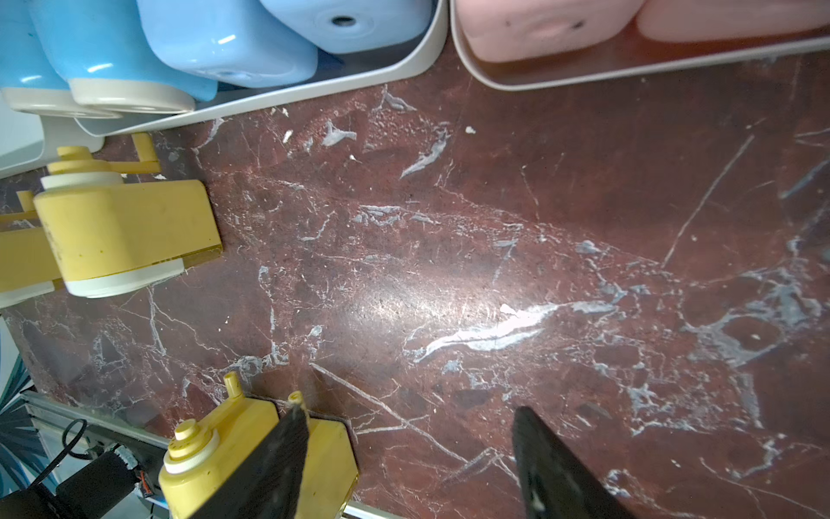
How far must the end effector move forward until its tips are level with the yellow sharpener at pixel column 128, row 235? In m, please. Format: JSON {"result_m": 0.109}
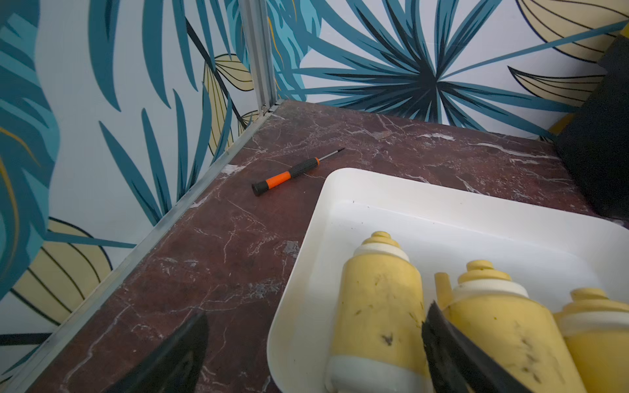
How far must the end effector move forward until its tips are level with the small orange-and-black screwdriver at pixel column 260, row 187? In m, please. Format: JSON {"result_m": 0.179}
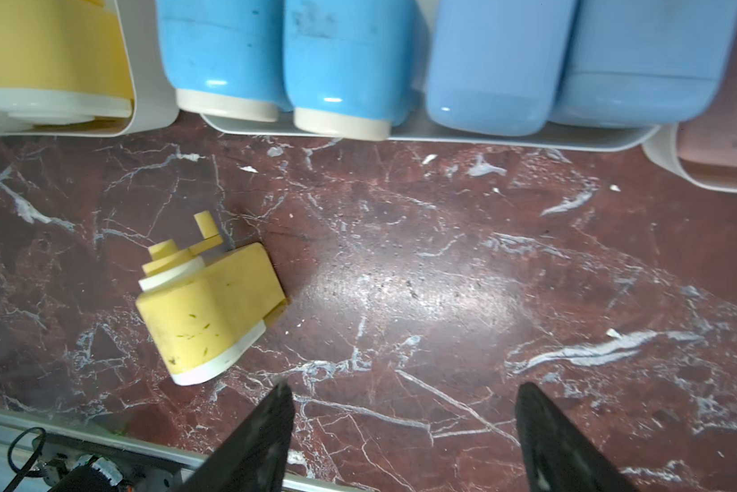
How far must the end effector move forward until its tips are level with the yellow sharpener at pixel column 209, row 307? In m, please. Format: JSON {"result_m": 0.085}
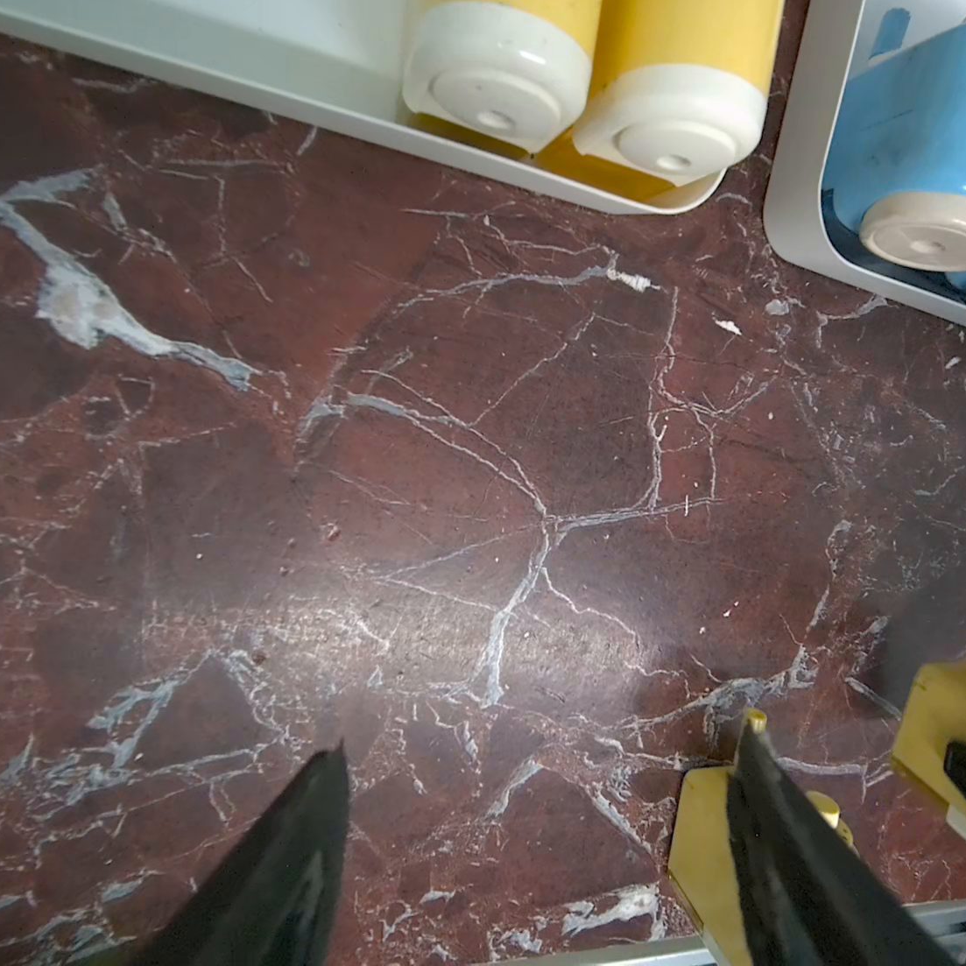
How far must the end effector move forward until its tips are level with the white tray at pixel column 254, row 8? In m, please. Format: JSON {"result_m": 0.170}
